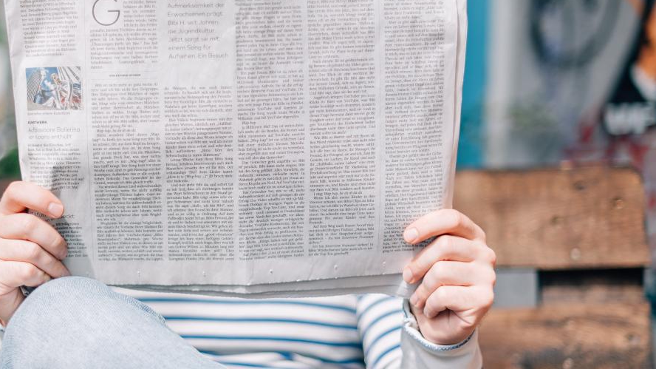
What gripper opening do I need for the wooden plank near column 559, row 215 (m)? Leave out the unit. 0.108
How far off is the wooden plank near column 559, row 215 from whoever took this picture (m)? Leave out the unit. 0.941
